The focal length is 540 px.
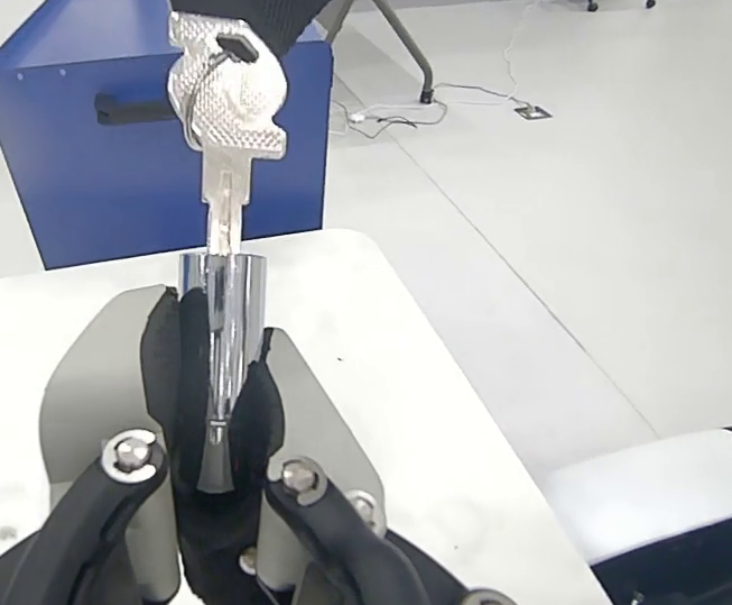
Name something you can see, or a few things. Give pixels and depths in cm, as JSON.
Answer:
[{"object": "blue cabinet", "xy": [61, 112], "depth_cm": 57.6}, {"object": "chrome lock cylinder", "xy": [237, 290], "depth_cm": 11.1}, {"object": "silver key", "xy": [232, 112], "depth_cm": 11.6}]

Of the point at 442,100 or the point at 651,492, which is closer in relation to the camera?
the point at 651,492

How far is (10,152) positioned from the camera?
0.59 metres

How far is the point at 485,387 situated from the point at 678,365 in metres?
0.51

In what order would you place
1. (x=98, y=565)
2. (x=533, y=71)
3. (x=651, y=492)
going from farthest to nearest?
(x=533, y=71) > (x=651, y=492) > (x=98, y=565)

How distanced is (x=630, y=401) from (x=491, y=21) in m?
2.98

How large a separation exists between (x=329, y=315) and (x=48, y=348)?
12.00 inches

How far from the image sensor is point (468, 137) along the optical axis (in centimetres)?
242.7

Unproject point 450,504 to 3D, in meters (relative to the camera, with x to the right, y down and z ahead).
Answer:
(0.065, 0.157, 0.436)

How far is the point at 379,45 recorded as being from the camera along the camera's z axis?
3.25m

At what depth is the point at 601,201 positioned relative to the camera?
6.942ft

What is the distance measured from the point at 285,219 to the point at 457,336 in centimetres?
87.8

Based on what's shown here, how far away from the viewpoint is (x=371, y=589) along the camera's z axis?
7.2 cm

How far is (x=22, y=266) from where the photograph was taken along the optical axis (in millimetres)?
1500

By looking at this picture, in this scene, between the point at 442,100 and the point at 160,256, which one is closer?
the point at 160,256

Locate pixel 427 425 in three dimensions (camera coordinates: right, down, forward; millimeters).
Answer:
(53, 109, 494)

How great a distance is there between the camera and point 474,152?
2.33 meters

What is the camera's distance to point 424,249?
1.80 m
